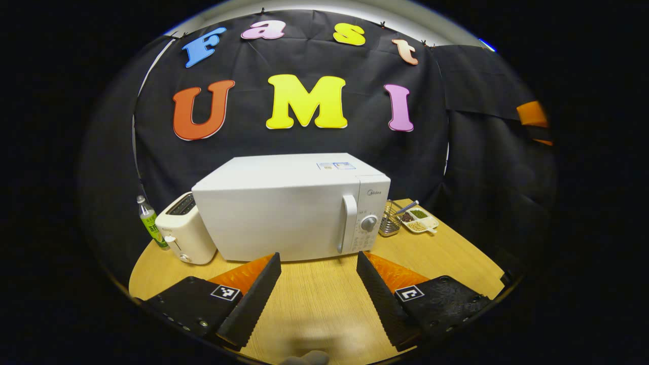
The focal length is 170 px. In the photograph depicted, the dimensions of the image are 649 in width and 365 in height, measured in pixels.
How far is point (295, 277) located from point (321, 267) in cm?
7.1

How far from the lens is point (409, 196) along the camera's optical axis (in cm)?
85.6

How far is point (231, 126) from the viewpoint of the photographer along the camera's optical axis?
0.537 metres

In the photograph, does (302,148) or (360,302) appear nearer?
(360,302)

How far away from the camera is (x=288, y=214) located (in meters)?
0.294

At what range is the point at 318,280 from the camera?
314mm

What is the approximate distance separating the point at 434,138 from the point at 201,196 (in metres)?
1.075

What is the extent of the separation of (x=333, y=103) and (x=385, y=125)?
0.278 meters

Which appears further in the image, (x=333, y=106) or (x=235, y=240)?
(x=333, y=106)

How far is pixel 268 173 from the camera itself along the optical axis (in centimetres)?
31.7

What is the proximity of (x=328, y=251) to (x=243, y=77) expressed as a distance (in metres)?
0.787

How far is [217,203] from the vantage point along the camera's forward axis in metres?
0.254

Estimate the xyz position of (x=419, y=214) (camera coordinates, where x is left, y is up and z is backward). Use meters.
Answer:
(-0.394, -0.137, -0.576)

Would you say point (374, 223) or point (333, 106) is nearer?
point (374, 223)

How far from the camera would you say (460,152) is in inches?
26.86

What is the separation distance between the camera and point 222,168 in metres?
0.363

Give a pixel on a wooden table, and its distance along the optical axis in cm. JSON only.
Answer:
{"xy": [314, 298], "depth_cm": 26.2}

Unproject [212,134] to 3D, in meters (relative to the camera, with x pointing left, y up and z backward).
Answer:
(0.454, 0.232, -0.515)
